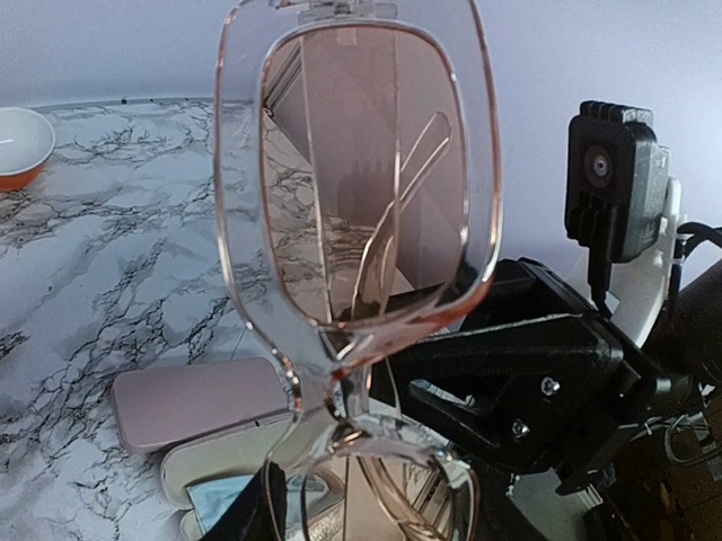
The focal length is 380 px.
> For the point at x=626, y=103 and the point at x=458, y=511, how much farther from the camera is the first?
About 15.6 inches.
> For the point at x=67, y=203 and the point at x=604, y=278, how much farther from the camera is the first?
About 8.1 inches.
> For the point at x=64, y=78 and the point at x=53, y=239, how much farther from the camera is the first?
About 2.8 inches.
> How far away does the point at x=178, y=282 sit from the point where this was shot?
About 15.3 inches.
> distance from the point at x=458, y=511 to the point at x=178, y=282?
About 15.6 inches.
